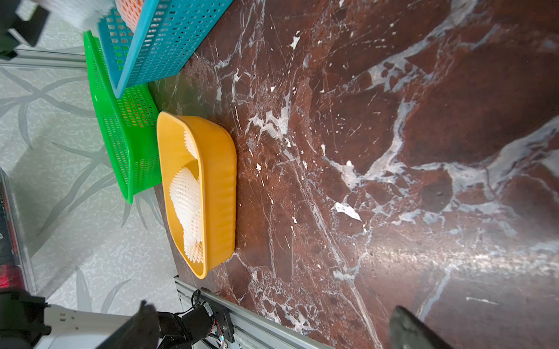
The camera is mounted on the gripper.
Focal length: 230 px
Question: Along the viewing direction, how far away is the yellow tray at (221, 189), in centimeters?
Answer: 32.5 cm

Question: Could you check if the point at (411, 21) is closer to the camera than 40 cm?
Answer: yes

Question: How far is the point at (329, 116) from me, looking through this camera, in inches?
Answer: 8.4 in

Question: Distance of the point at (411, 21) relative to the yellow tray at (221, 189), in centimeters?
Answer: 26.4 cm

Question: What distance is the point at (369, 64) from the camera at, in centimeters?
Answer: 18.1 cm

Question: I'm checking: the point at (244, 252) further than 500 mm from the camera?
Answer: no

